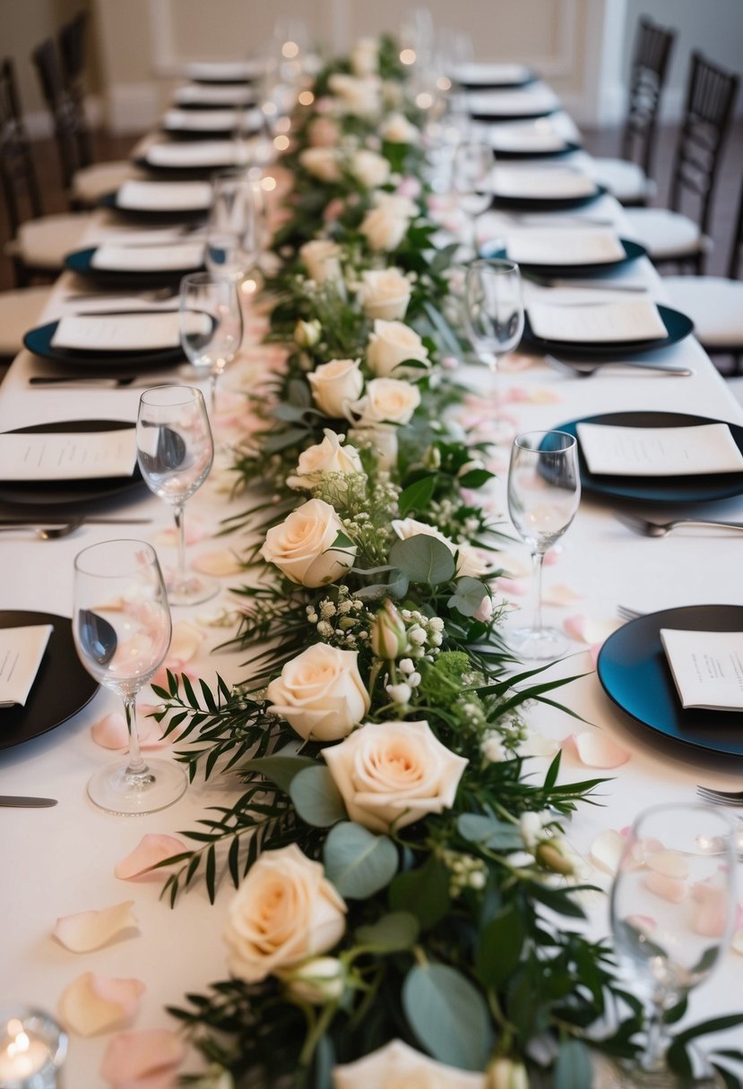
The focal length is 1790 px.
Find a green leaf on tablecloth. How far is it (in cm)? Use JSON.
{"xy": [448, 1016], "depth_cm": 108.6}
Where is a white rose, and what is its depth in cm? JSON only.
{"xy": [281, 915], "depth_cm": 111.7}
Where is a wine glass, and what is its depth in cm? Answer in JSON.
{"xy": [125, 662], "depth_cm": 132.6}
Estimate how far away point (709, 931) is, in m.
1.090
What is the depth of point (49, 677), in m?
1.506
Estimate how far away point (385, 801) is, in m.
1.168
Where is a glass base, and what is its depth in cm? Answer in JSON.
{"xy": [137, 787], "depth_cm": 139.7}
